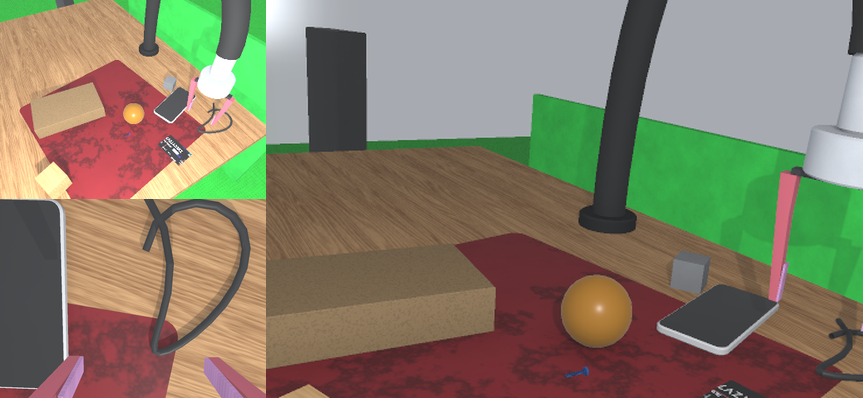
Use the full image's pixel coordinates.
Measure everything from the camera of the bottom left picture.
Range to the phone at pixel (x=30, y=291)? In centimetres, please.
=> 15.8 cm
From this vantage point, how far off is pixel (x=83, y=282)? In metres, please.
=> 0.165 m
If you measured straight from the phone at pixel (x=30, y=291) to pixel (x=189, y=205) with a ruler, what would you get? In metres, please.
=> 0.141 m
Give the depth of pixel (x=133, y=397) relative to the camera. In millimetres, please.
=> 180 mm
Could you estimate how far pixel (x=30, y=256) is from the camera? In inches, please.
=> 6.1 in
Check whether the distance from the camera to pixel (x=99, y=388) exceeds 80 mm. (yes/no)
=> yes
